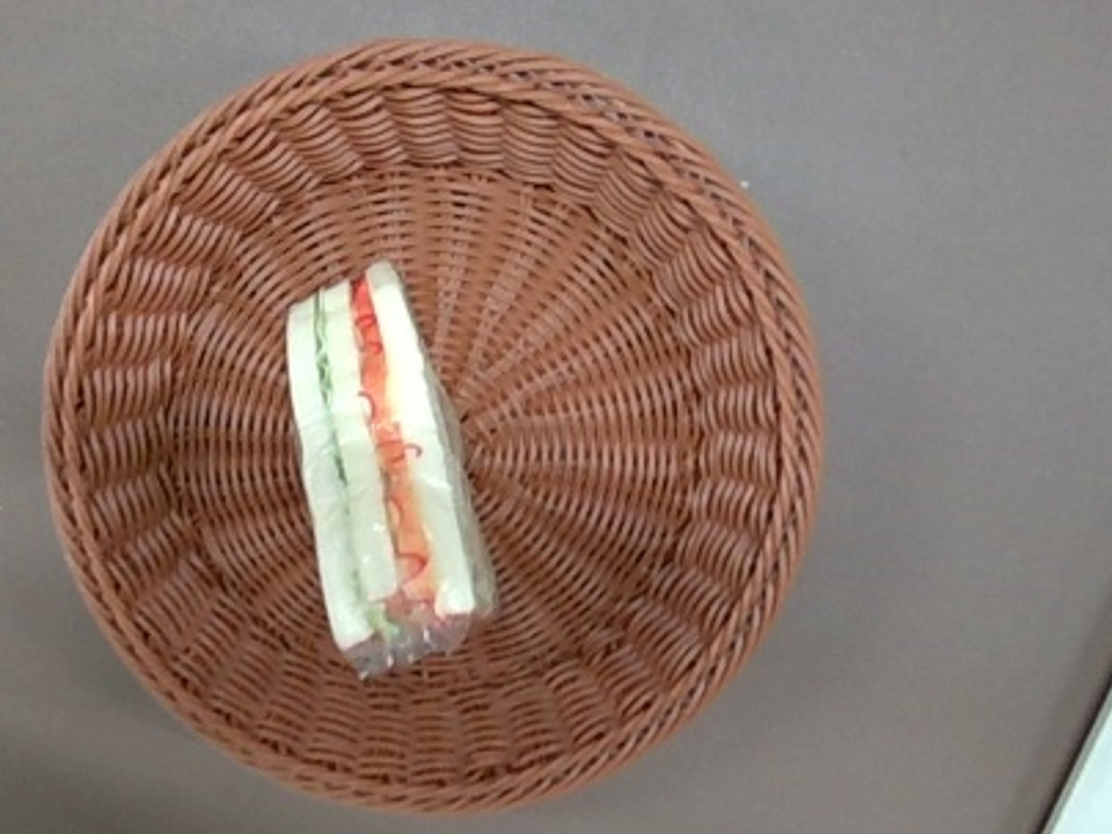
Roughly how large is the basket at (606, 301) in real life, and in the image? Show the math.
Real size ~ 28.8 cm
Opposite edges: (45, 426), (818, 426)
Apparent size = 818 - 45 = 773 px
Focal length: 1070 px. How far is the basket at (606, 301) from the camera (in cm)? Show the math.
Distance = focal length * real size / apparent size = 1070 * 28.8 / 773 = 39.9 cm
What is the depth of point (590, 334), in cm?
42.3
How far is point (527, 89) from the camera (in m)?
0.360
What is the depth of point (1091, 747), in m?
0.467
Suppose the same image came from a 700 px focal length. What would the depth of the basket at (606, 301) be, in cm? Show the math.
Distance = focal length * real size / apparent size = 700 * 28.8 / 773 = 26.1 cm
